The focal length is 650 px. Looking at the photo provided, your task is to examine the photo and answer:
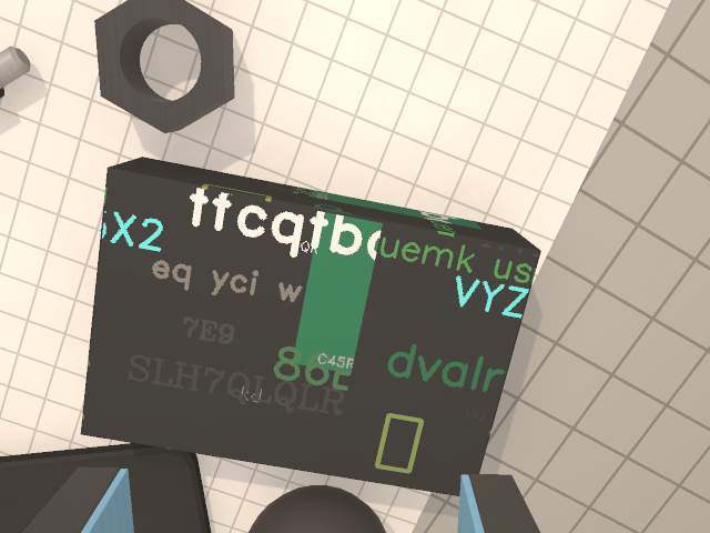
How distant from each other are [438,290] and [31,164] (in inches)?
5.83

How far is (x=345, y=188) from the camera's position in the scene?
9.08 inches

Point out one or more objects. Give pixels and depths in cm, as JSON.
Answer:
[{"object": "nut", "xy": [125, 67], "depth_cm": 20.4}, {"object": "box", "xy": [300, 327], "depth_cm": 20.5}]

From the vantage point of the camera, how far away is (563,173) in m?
0.23

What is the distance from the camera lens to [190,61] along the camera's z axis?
0.717 feet

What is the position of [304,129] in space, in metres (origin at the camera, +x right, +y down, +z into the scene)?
(-0.018, -0.048, 0.225)

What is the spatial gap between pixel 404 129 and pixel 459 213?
0.04m

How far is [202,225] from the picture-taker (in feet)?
0.64

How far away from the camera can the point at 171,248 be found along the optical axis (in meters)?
0.20

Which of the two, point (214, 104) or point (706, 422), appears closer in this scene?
point (214, 104)

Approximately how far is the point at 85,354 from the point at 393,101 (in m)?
0.15

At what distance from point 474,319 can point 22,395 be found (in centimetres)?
17.5

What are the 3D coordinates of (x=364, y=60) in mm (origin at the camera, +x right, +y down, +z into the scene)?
(3, -70, 220)

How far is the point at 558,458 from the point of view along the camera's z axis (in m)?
0.26

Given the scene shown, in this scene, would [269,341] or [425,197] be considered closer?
[269,341]

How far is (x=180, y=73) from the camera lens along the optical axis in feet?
0.72

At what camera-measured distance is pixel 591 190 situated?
23.3 cm

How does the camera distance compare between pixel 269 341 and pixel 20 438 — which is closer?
pixel 269 341
